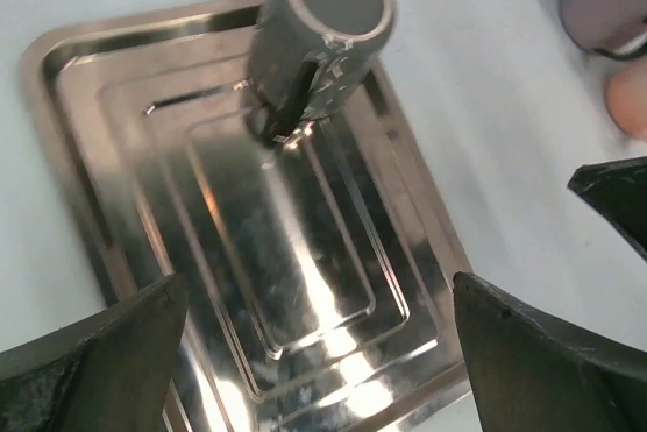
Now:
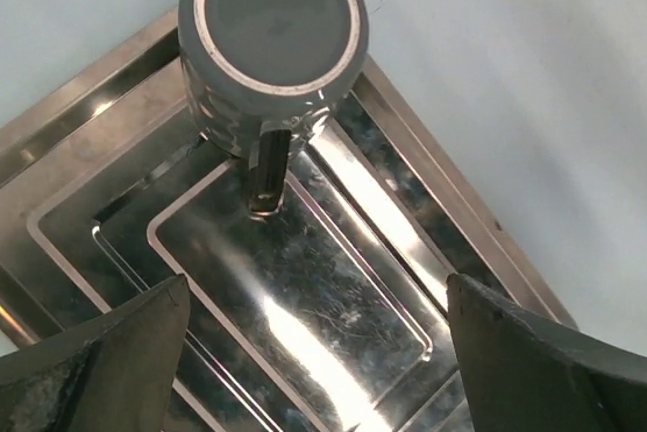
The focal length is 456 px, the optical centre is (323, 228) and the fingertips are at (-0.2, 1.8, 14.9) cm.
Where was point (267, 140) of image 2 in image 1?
[303, 70]
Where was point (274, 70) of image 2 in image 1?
[327, 19]
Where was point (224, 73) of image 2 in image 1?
[295, 9]
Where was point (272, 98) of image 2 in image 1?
[321, 35]
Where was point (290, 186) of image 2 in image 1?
[301, 141]
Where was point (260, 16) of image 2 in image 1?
out of view
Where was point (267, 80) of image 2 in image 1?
[322, 20]
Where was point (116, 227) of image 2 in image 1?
[163, 117]
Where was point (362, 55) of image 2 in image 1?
[382, 45]
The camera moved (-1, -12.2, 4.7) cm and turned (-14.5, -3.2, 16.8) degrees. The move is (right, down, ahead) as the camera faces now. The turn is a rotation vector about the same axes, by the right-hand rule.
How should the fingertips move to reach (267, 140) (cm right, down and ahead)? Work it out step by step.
Same point in image 1: (303, 70)
Lens distortion: small
Without the rotation = (303, 70) rotated by (14.5, 3.2, -16.8) degrees = (259, -61)
Shift in y = -61 - 140 = -201 px
Pixels from centre = -61 - 228 = -289 px
Depth = (focal length * move down - pixels from centre * move ahead) / shift = (456 * (-12.2) - (-289) * 4.7) / (-201) = (-5563.2 - (-1358.3)) / (-201) = -4204.9 / (-201) = 20.9 cm
Right of the camera = (x - centre x) * depth / focal length = (267 - 323) * 20.9 / 456 = -2.6 cm
Down from the camera = (y - centre y) * depth / focal length = (140 - 228) * 20.9 / 456 = -4.0 cm
From the fingertips = (right, down, depth) - fingertips = (-2.6, -4.0, 20.9) - (-0.2, 1.8, 14.9) = (-2.4, -5.8, 6.0) cm
Is that point where the fingertips would close? no
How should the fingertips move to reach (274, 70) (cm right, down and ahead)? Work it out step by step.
Same point in image 1: (327, 19)
Lens distortion: small
Without the rotation = (327, 19) rotated by (14.5, 3.2, -16.8) degrees = (266, -135)
Shift in y = -135 - 70 = -205 px
Pixels from centre = -135 - 228 = -363 px
Depth = (focal length * move down - pixels from centre * move ahead) / shift = (456 * (-12.2) - (-363) * 4.7) / (-205) = (-5563.2 - (-1706.1)) / (-205) = -3857.1 / (-205) = 18.8 cm
Right of the camera = (x - centre x) * depth / focal length = (274 - 323) * 18.8 / 456 = -2.0 cm
Down from the camera = (y - centre y) * depth / focal length = (70 - 228) * 18.8 / 456 = -6.5 cm
From the fingertips = (right, down, depth) - fingertips = (-2.0, -6.5, 18.8) - (-0.2, 1.8, 14.9) = (-1.8, -8.3, 3.9) cm
Is that point where the fingertips would close? no
